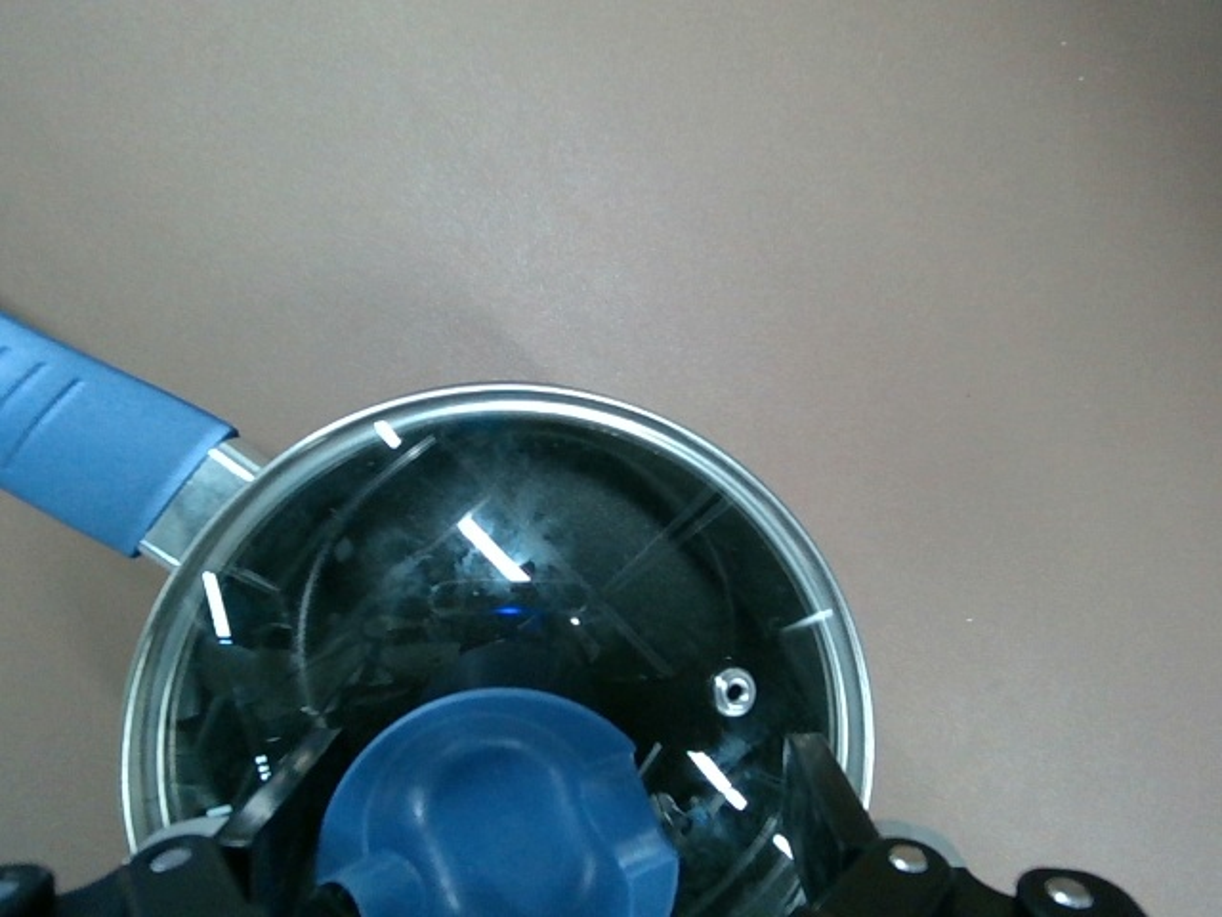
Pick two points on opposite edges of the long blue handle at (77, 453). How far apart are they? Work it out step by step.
Real span ≈ 3.5 cm
Endpoints: (48, 513), (119, 371)
Span in pixels = √((119 - 48)² + (513 - 371)²) = 159 px
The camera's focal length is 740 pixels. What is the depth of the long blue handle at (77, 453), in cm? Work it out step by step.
Depth = focal length · real span / span in pixels = 740 · 3.5 / 159 = 16.3 cm
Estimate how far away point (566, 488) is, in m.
0.19
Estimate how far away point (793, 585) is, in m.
0.18
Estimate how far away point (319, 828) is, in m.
0.13
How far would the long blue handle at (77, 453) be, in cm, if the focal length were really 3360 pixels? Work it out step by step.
Depth = focal length · real span / span in pixels = 3360 · 3.5 / 159 = 74.0 cm
